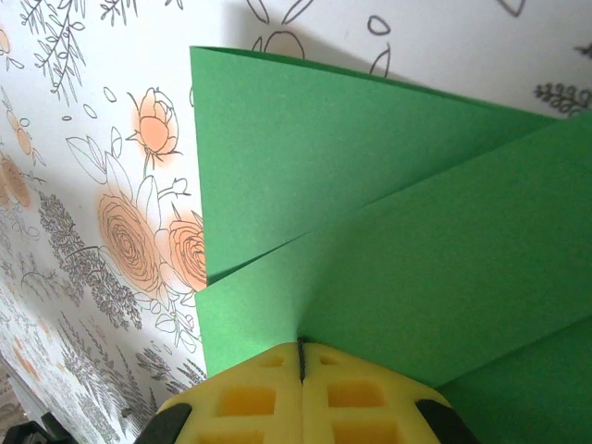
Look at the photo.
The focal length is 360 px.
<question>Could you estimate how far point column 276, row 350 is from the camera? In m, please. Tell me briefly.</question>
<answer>About 0.083m from the camera.</answer>
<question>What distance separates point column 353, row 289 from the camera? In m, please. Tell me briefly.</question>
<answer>0.072m from the camera.</answer>
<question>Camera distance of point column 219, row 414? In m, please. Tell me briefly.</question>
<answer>Somewhere near 0.061m.</answer>
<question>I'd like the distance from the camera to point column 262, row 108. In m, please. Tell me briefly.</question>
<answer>About 0.068m.</answer>
